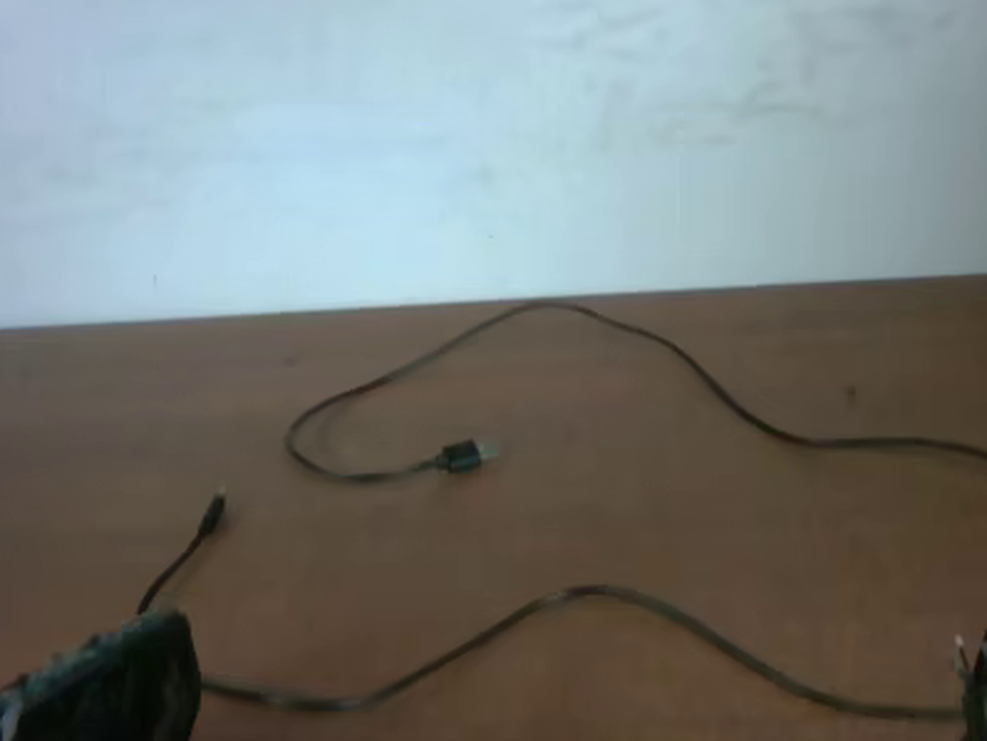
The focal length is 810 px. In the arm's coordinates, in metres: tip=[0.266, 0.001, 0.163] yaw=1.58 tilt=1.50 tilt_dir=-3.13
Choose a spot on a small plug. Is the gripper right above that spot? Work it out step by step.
Small plug: at (462, 459)
Going straight down, the gripper lands: below the image
Gap right in the image ≈ -0.084 m
Gap up in the image ≈ 0.287 m
Image right, in the arm's axes = (cos(yaw), sin(yaw)) = (cos(1.58), sin(1.58)) = (-0.009, 1.000)
Image up, in the arm's axes = (-sin(yaw), cos(yaw)) = (-1.000, -0.009)
Move = gap right × image right + gap up × image up = -0.084 × (-0.009, 1.000) + 0.287 × (-1.000, -0.009) = (-0.286, -0.087) m
New position = tip + move = (0.266, 0.001) + (-0.286, -0.087) = (-0.020, -0.086) m
Length of the move = √((-0.286)² + (-0.087)²) = 0.299 m
Lined up (within 0.02 m)? 0.299 ≥ 0.02, so no
